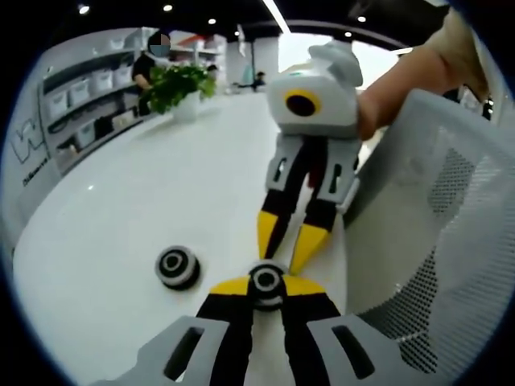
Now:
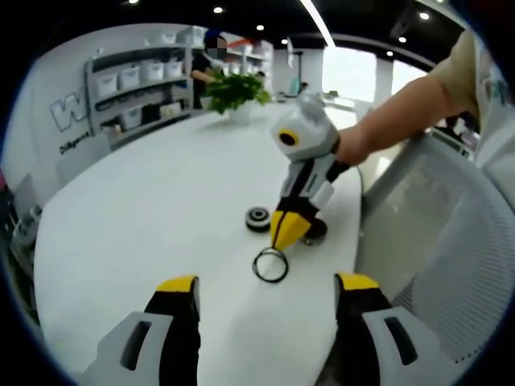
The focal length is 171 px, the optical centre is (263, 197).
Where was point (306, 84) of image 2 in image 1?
[262, 74]
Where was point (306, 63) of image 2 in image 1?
[261, 53]
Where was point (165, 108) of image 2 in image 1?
[117, 118]
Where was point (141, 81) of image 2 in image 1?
[90, 94]
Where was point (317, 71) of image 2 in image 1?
[272, 59]
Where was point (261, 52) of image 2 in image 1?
[213, 46]
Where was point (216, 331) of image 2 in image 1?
out of view
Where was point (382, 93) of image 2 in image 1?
hidden
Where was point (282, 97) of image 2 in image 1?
[236, 88]
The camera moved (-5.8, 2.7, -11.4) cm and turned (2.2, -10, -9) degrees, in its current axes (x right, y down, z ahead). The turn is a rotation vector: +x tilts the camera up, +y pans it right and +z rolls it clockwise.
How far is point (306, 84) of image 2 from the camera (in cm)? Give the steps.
Same point in image 1: (262, 74)
Lens distortion: too large to triangulate
Depth ≈ 426.1 cm
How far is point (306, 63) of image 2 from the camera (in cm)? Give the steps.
Same point in image 1: (261, 53)
Lens distortion: too large to triangulate
Depth ≈ 408.9 cm
